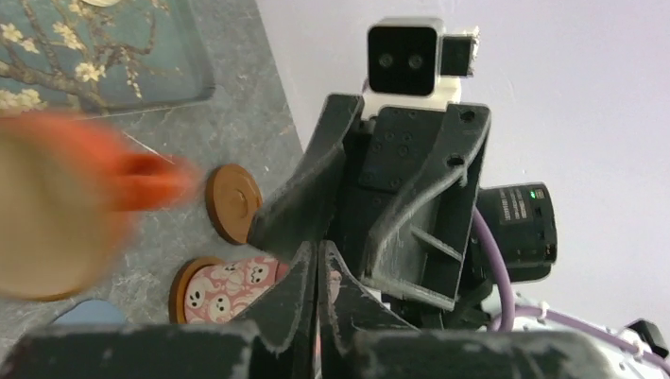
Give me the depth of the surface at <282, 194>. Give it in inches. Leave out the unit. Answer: 6.2
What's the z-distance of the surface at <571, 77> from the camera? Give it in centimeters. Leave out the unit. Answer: 64.7
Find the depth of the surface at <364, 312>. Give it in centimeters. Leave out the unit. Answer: 8.2
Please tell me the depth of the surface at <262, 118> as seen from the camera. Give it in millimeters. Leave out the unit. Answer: 673
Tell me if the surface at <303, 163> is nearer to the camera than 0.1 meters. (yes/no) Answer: No
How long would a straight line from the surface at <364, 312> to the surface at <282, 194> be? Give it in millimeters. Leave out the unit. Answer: 83
